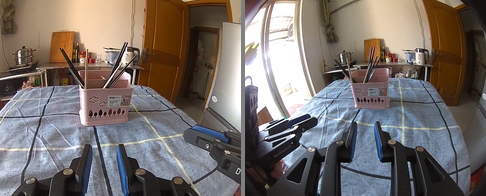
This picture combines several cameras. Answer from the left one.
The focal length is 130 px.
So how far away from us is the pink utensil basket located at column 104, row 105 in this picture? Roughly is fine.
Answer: around 1 ft
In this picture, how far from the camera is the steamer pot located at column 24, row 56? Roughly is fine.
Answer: around 4 ft
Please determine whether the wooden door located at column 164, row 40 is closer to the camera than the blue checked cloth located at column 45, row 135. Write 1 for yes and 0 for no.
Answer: 0
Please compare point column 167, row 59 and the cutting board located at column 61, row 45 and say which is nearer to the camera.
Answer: the cutting board located at column 61, row 45
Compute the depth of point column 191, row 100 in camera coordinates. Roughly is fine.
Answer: around 10 ft
